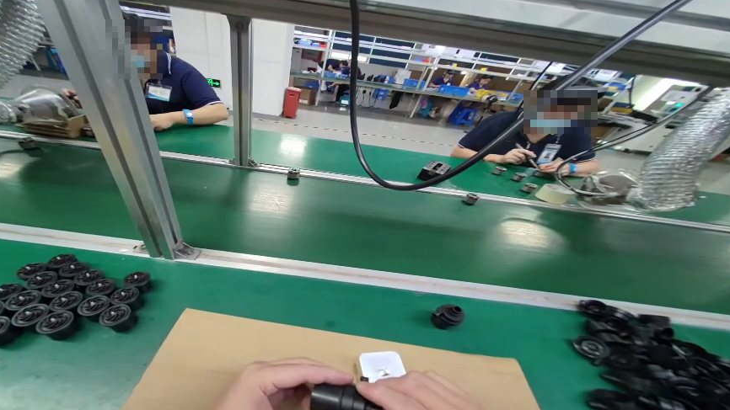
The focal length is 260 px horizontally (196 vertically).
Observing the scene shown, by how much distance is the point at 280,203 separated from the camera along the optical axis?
24.58 inches

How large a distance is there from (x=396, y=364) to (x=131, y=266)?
0.428 m

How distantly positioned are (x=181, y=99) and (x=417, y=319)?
1.272 m

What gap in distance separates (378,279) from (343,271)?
0.063m

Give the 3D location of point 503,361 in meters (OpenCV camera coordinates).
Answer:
(0.174, 0.270, 0.398)

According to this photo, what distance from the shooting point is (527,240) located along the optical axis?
787mm

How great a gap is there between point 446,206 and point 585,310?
38.4 centimetres

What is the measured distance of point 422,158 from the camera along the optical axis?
119.3cm

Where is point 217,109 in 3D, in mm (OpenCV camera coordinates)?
(-559, -485, 891)

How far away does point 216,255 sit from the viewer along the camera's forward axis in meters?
0.429

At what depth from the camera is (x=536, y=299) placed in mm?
550

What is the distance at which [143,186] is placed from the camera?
10.88 inches

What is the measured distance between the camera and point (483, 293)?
52.2cm

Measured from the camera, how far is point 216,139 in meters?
1.034

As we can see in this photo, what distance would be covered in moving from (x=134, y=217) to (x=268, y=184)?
0.402 metres

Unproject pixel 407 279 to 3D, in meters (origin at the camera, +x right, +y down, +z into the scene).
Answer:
(0.069, 0.173, 0.495)

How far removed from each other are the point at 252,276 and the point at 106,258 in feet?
0.839

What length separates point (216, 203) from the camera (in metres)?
0.579
